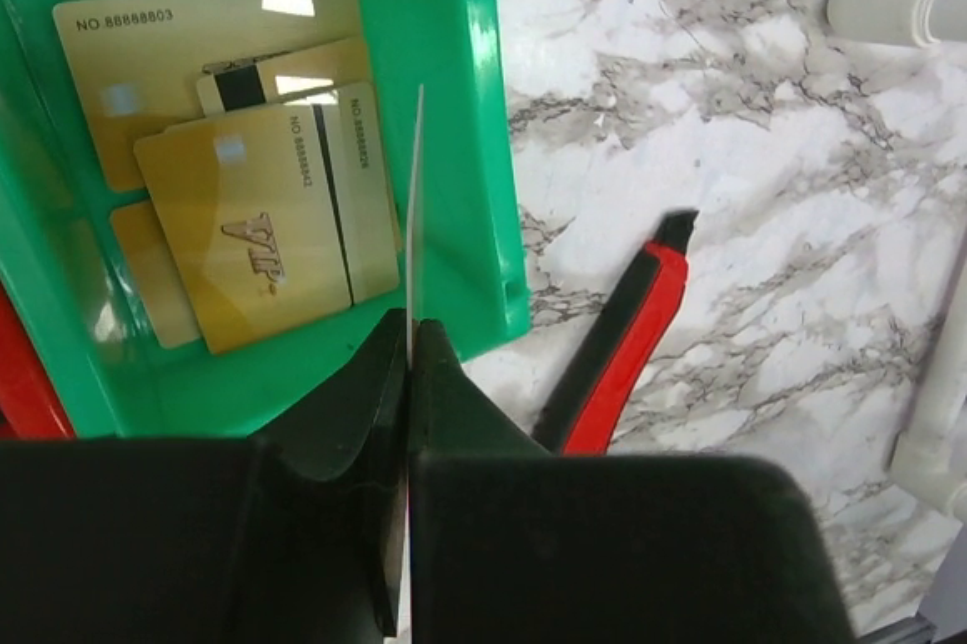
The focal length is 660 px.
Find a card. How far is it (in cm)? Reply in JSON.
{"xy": [154, 272], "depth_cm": 21.4}
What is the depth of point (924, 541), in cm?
62.4
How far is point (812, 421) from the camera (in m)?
0.45
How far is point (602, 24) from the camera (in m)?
0.26
